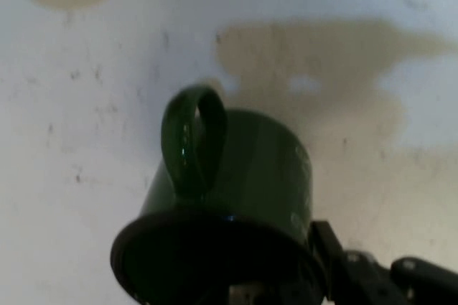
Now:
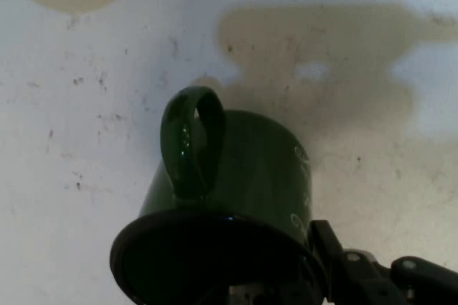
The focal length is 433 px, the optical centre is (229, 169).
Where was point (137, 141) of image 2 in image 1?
[133, 133]
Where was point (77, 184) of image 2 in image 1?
[77, 177]
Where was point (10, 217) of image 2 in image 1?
[12, 212]
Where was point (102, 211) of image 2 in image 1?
[101, 203]
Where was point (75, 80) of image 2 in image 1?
[72, 75]
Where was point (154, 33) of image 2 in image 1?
[148, 27]
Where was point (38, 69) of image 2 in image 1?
[36, 65]
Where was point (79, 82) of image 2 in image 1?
[76, 77]
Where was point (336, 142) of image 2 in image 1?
[326, 129]
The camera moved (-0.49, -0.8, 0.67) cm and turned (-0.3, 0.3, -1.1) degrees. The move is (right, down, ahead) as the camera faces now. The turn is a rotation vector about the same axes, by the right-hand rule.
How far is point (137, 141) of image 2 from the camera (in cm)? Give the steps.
In image 1: (133, 133)
Lens distortion: small
Without the rotation = (133, 133) rotated by (0.3, -0.3, 1.1) degrees = (131, 129)
Shift in y = 129 - 141 = -12 px
Pixels from centre = 129 - 169 = -40 px
Depth = (focal length * move down - pixels from centre * move ahead) / shift = (433 * (-0.8) - (-40) * 0.67) / (-12) = (-346.4 - (-26.8)) / (-12) = -319.6 / (-12) = 26.6 cm
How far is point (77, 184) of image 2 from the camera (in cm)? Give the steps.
In image 1: (77, 177)
Lens distortion: small
Without the rotation = (77, 177) rotated by (0.3, -0.3, 1.1) degrees = (74, 172)
Shift in y = 172 - 184 = -12 px
Pixels from centre = 172 - 169 = 3 px
Depth = (focal length * move down - pixels from centre * move ahead) / shift = (433 * (-0.8) - 3 * 0.67) / (-12) = (-346.4 - 2.01) / (-12) = -348.41 / (-12) = 29.0 cm
